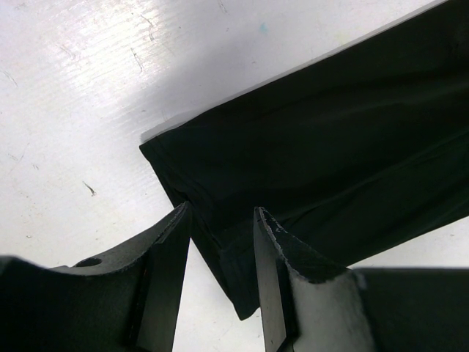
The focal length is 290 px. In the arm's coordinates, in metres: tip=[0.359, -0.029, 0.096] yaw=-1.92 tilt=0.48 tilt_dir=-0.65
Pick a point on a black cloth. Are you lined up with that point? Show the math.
Black cloth: pixel (350, 146)
Spot straight below the gripper: (210, 157)
Gap right in the picture ≈ 0.117 m
Gap up in the picture ≈ 0.002 m
Picture right, in the arm's axes = (cos(yaw), sin(yaw)) = (cos(-1.92), sin(-1.92)) = (-0.342, -0.940)
Picture up, in the arm's axes = (-sin(yaw), cos(yaw)) = (0.940, -0.342)
Move = gap right × picture right + gap up × picture up = 0.117 × (-0.342, -0.940) + 0.002 × (0.940, -0.342) = (-0.038, -0.111) m
Target = tip + move = (0.359, -0.029) + (-0.038, -0.111) = (0.321, -0.140) m
Distance to move = √((-0.038)² + (-0.111)²) = 0.117 m
Lined up (within 0.02 m)? 0.117 ≥ 0.02, so no
